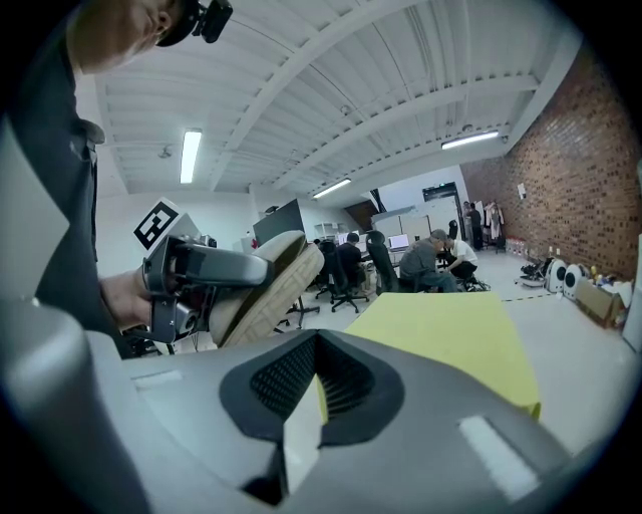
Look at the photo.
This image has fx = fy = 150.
Input: From the viewpoint of this shot, is pixel (322,231) under 10 m away?
Output: yes
Input: Which is closest to the camera between pixel (248,177) and pixel (332,230)?
Output: pixel (248,177)
Input: Need depth of pixel (269,183) from the camera.
Output: 3.58 m
